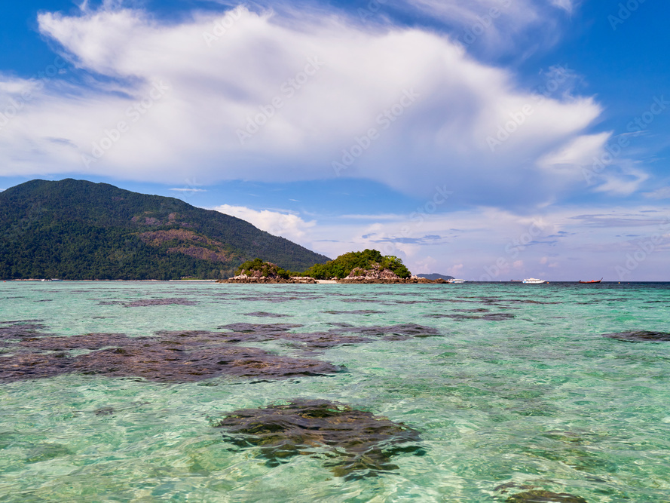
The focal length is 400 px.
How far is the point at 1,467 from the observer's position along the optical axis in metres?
5.06

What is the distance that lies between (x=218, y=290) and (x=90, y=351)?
67.7 m

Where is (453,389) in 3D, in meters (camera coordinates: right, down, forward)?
(2.66, 3.12, 8.97)

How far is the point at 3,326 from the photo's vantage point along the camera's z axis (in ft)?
63.3

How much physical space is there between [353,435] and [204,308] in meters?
28.8

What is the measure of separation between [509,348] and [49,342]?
1710 centimetres

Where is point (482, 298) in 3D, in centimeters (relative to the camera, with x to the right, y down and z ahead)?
(1971, 632, 5346)

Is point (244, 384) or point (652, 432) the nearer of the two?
point (652, 432)

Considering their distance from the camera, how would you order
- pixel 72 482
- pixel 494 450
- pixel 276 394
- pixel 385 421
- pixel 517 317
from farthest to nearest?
pixel 517 317
pixel 276 394
pixel 385 421
pixel 494 450
pixel 72 482

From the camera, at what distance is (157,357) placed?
1195 cm

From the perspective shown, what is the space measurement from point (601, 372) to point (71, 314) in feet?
94.8

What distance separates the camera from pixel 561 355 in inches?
522

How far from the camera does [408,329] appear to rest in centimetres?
1996

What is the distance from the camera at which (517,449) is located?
577cm

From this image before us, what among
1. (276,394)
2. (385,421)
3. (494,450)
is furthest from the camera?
(276,394)

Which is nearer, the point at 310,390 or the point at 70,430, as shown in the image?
the point at 70,430

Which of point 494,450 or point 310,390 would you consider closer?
point 494,450

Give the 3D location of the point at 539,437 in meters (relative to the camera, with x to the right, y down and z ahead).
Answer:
(3.18, 2.89, 6.24)

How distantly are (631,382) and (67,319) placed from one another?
26.6 meters

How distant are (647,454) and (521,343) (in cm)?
1037

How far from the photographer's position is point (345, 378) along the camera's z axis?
988 centimetres

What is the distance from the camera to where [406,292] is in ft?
252

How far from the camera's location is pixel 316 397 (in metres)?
8.10
